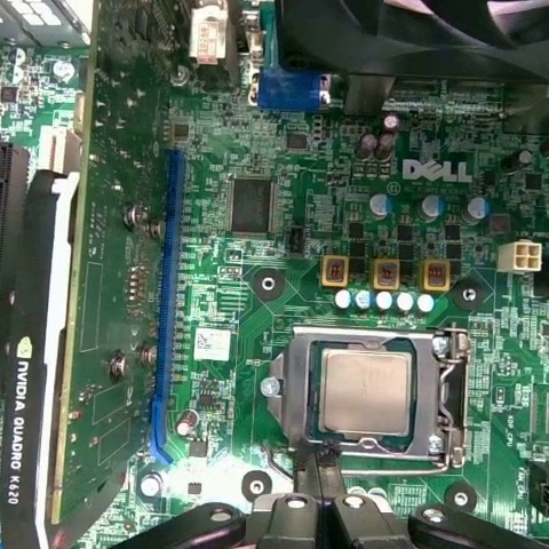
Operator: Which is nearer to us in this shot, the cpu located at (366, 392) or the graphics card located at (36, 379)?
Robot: the graphics card
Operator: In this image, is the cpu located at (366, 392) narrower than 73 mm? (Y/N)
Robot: Y
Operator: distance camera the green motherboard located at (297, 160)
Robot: about 173 mm
